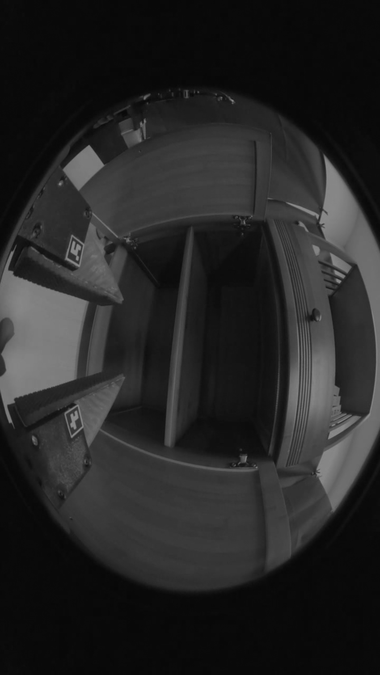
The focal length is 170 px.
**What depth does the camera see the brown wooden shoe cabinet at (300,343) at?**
0.237 meters

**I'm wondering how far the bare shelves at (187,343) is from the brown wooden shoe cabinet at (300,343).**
0.270 meters

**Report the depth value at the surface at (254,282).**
0.547 meters

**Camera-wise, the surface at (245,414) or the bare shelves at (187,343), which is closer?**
The bare shelves at (187,343)

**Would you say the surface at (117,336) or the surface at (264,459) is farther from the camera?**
The surface at (117,336)

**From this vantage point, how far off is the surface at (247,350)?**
0.529 meters

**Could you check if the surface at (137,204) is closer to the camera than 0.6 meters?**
Yes

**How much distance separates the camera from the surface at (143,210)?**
0.341 meters

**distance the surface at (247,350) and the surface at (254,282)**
0.250 meters

